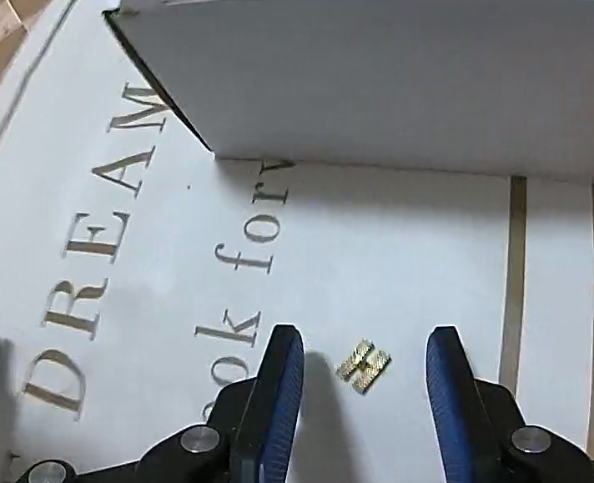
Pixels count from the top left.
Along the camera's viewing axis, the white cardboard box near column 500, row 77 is 3.9 inches out.
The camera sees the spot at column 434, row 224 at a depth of 5.5 inches.
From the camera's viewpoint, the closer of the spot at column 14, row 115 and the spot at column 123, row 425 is the spot at column 123, row 425.
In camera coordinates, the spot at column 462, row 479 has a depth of 3.0 inches.
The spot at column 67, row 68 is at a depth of 8.5 inches.
